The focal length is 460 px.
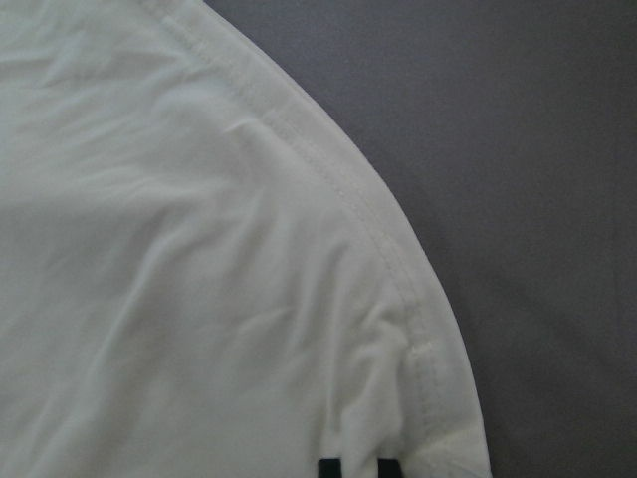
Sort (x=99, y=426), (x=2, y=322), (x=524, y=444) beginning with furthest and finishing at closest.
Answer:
1. (x=2, y=322)
2. (x=99, y=426)
3. (x=524, y=444)

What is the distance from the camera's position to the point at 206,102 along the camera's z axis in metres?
0.207

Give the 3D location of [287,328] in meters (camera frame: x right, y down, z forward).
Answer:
(-0.012, 0.033, 0.169)

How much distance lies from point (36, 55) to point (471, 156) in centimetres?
23.3

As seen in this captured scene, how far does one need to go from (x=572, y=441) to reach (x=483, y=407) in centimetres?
2.8

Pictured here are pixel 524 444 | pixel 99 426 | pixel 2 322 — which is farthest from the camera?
pixel 2 322

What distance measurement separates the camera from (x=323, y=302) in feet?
0.551

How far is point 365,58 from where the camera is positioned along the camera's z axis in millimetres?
198

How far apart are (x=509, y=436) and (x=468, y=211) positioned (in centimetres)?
7.8

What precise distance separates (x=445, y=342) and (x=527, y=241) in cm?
4.7

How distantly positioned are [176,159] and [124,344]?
80mm

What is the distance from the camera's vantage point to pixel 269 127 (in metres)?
0.196

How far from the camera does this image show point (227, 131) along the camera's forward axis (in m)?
0.198

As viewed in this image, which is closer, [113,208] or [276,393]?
[276,393]

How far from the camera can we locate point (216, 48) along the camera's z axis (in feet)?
0.705

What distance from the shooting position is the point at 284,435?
0.525 feet

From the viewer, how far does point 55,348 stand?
188 millimetres

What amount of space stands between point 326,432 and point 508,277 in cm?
8.3

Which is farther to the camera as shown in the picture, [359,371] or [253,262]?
[253,262]

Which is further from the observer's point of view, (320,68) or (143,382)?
(320,68)

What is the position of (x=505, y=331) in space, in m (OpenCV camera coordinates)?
(0.064, 0.032, 0.158)

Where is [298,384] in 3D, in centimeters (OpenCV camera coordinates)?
(-0.8, 5.2, 16.4)

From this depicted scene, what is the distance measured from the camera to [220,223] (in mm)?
188
